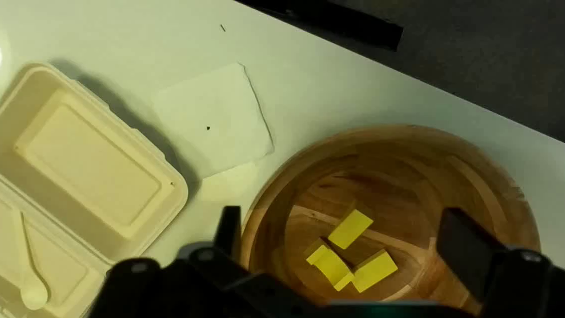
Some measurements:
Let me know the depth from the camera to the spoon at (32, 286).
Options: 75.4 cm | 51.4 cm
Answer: 51.4 cm
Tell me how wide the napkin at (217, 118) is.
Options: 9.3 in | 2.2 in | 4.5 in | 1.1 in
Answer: 4.5 in
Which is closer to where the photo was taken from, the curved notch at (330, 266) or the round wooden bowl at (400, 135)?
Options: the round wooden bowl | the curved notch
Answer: the round wooden bowl
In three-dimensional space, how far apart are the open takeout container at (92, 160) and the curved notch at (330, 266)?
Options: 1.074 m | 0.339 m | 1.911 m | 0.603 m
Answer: 0.339 m
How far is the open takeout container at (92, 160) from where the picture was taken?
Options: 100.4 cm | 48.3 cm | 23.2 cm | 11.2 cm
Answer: 48.3 cm
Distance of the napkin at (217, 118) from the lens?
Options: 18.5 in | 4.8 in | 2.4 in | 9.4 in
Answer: 18.5 in
